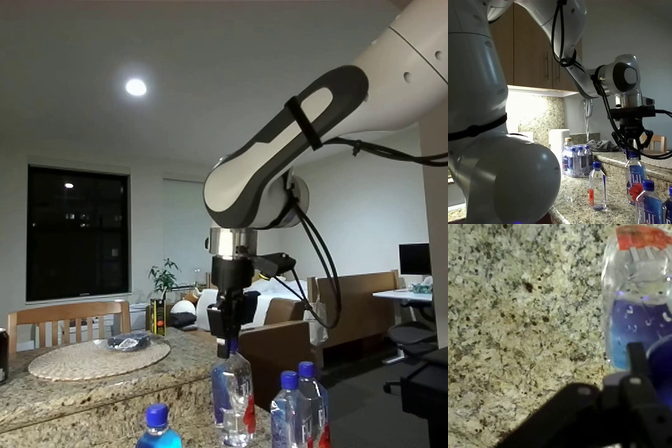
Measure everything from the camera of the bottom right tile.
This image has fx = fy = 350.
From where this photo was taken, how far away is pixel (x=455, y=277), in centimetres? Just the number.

40.8

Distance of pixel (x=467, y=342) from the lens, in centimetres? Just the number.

44.6

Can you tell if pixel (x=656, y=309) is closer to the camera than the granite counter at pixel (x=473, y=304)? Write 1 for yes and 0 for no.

1

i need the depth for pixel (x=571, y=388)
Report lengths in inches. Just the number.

4.8

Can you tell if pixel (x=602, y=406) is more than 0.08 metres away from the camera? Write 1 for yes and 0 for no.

1

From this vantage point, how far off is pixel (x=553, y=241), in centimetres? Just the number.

36.9

